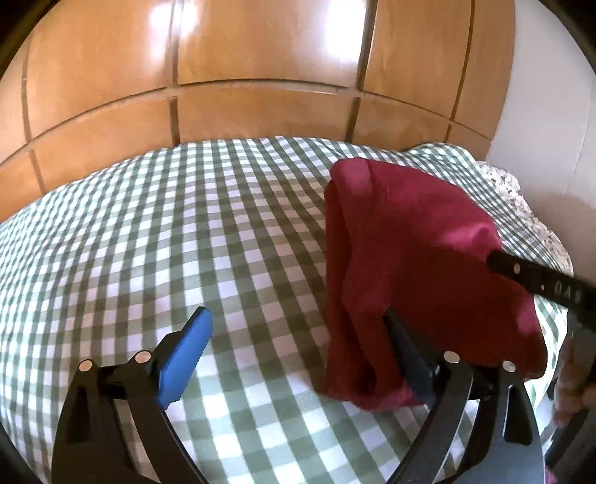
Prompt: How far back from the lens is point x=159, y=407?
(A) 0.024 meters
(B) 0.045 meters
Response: (B)

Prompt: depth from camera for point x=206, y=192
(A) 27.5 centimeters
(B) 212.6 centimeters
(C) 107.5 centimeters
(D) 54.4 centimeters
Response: (A)

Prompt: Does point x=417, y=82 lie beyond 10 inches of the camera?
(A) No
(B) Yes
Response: (B)

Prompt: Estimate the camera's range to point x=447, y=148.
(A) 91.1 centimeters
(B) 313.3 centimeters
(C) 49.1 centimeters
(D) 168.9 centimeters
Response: (C)

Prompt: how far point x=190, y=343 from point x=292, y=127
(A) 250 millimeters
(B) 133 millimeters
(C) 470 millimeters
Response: (C)

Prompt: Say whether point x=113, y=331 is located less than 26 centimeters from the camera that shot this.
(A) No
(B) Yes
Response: (B)

